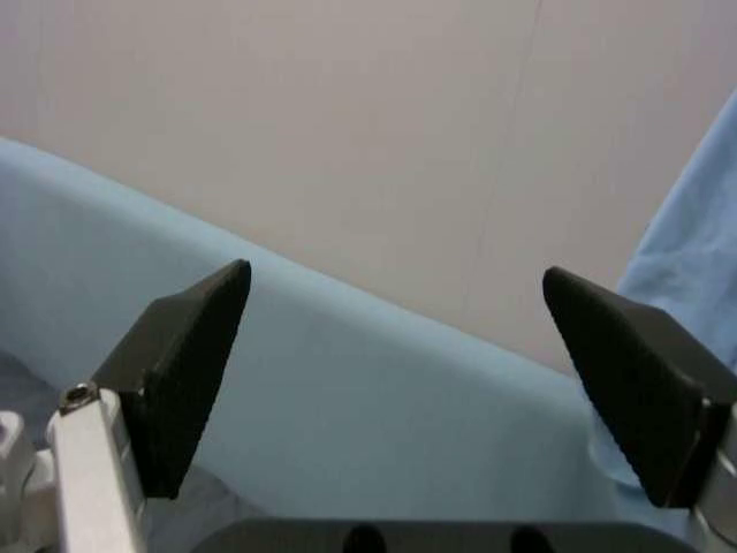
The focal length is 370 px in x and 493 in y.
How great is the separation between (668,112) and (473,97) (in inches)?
13.89

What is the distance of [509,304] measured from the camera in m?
0.780

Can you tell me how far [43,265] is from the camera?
2.828 ft

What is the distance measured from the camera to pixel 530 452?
68.5 cm

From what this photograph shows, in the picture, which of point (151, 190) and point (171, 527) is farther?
point (151, 190)

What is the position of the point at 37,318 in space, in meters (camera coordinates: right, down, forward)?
(-0.780, 0.070, 0.880)

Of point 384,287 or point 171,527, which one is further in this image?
point 384,287

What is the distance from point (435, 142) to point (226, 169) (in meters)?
0.478

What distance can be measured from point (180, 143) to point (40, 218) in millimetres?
339

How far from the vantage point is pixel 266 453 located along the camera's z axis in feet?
2.614

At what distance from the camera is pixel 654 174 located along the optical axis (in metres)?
0.700

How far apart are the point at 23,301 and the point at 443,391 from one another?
98.7cm

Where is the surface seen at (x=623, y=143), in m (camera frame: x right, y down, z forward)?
(0.492, -0.194, 0.705)

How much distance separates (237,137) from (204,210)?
15.6cm

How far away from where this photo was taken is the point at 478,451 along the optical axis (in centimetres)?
70.4

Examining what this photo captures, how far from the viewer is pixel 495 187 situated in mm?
760

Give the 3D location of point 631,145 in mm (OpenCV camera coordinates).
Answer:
(506, -190, 702)

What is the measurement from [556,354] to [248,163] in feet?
2.422

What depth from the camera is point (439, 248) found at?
0.797 m

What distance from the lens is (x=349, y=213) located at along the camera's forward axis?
0.827m
